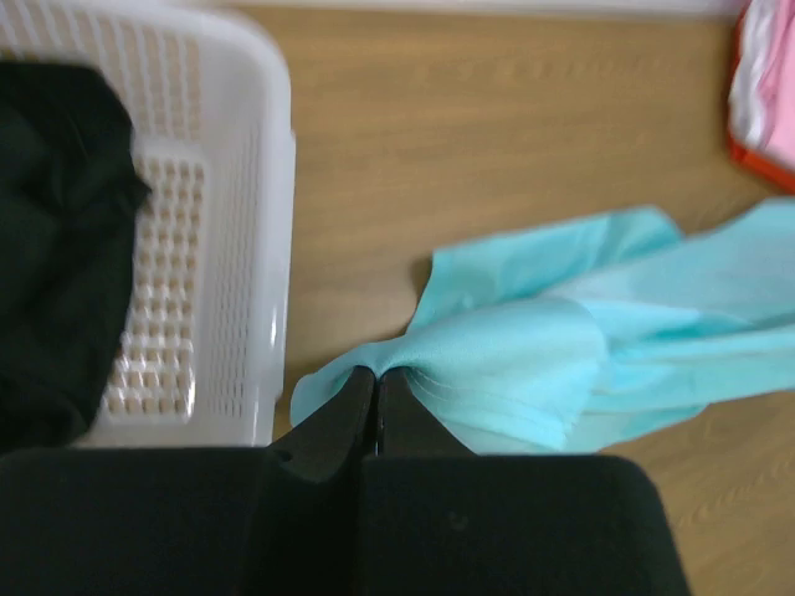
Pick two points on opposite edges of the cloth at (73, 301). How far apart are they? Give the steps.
Actual span ≈ 21.0 cm
Endpoints: (73, 66), (73, 437)
Span in the image = 437 − 66 = 371 px
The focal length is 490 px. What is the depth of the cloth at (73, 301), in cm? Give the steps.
Distance from the camera = focal length × actual span ÷ span in the image = 490 × 21.0 ÷ 371 = 27.7 cm
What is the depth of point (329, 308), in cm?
37.1
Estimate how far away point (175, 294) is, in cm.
33.3
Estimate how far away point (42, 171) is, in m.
0.273
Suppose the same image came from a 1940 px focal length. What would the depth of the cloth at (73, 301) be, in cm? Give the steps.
Distance from the camera = focal length × actual span ÷ span in the image = 1940 × 21.0 ÷ 371 = 109.8 cm
